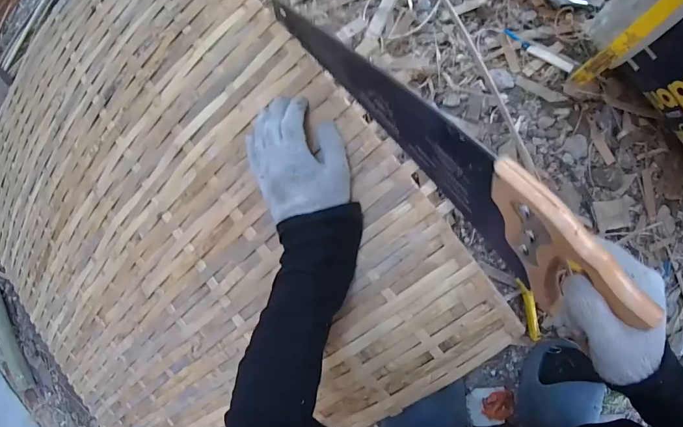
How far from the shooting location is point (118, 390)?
693 millimetres

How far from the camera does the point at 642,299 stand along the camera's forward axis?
8.75 inches

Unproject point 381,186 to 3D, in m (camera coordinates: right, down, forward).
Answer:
(0.047, -0.032, 0.467)

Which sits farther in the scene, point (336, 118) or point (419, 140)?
point (336, 118)

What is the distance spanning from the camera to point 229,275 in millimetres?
540

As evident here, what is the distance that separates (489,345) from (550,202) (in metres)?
0.265

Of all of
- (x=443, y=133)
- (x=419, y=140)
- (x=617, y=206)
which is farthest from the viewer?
(x=617, y=206)

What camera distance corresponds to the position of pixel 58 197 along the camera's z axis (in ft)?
2.132

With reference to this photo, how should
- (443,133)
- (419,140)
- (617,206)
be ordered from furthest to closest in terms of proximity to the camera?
1. (617,206)
2. (419,140)
3. (443,133)

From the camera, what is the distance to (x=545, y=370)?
0.475 metres

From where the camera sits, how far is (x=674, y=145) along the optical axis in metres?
0.420

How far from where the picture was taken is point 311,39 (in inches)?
17.78

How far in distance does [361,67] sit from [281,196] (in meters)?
0.166

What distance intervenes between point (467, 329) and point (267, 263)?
270 millimetres

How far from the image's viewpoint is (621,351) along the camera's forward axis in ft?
0.754

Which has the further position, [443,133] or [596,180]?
[596,180]

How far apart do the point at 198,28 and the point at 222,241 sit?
312 mm

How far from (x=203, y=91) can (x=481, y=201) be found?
15.89 inches

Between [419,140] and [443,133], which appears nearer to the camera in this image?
[443,133]

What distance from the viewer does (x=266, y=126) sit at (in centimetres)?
46.1

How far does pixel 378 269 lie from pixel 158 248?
35.0 cm

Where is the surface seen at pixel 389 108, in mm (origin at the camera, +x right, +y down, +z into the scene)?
(47, -107, 393)

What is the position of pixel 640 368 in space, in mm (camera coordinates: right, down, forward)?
(231, 118, 229)
